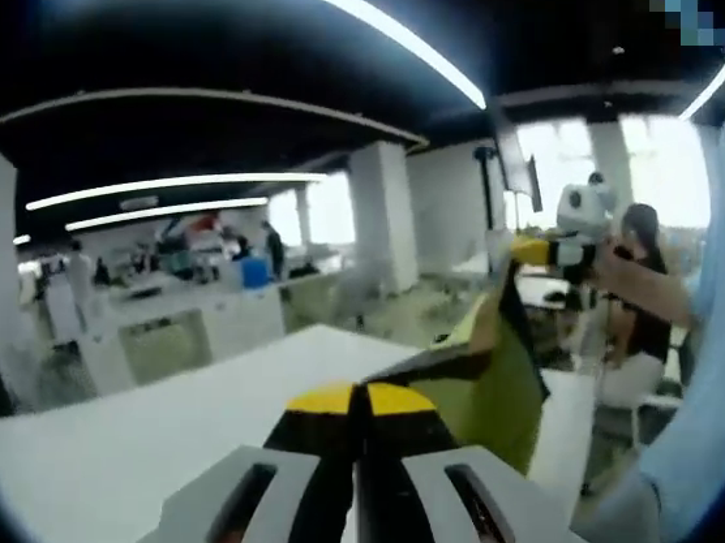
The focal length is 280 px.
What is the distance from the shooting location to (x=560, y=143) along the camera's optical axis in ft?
10.866

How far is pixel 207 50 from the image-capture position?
161.8 centimetres

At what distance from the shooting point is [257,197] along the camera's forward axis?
20.106 feet

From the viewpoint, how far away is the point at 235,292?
2502 millimetres

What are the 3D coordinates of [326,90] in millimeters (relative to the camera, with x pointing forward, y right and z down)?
(2849, -431, -2213)

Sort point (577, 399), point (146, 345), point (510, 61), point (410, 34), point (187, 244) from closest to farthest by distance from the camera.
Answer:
point (577, 399) → point (410, 34) → point (510, 61) → point (146, 345) → point (187, 244)

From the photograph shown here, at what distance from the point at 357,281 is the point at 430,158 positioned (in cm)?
320.9

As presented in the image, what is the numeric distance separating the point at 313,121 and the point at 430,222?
9.293 feet

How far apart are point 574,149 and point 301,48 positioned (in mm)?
4201

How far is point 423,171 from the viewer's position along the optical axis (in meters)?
5.119

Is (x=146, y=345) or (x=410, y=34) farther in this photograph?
(x=146, y=345)

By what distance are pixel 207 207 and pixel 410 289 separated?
469.0 centimetres

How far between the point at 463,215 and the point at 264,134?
370.9 centimetres

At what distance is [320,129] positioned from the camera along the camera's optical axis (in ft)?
13.231

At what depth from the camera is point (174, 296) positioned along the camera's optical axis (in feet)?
8.482

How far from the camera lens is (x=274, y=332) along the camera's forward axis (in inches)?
101.14

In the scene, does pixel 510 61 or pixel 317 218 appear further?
pixel 317 218

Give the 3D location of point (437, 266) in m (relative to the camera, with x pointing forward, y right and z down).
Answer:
(5.199, 1.441, -0.098)

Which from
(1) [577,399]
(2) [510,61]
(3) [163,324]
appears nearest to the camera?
(1) [577,399]

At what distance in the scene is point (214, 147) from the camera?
3807 millimetres

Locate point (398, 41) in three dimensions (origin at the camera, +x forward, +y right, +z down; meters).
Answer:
(1.594, 0.291, -1.797)

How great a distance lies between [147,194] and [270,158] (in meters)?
3.000

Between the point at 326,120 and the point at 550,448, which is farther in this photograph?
the point at 326,120
